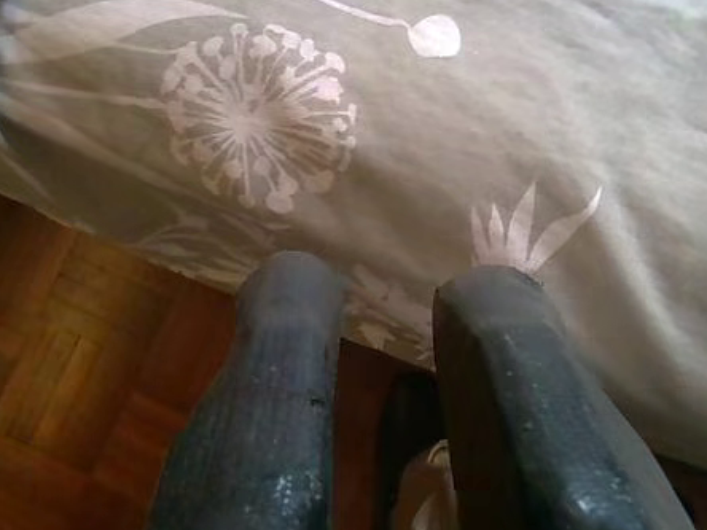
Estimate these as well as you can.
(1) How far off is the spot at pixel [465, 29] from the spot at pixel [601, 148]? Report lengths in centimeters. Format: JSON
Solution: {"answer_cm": 7.3}
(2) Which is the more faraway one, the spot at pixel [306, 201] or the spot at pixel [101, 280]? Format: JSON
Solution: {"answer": "spot at pixel [101, 280]"}
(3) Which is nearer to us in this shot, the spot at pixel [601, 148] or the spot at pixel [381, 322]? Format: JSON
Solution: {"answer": "spot at pixel [601, 148]"}
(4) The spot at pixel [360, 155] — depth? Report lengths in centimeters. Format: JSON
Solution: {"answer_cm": 25.9}
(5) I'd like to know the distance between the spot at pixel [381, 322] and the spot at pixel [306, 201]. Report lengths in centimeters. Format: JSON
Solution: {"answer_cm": 7.0}
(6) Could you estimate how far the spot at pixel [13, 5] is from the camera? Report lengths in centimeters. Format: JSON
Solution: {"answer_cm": 25.5}
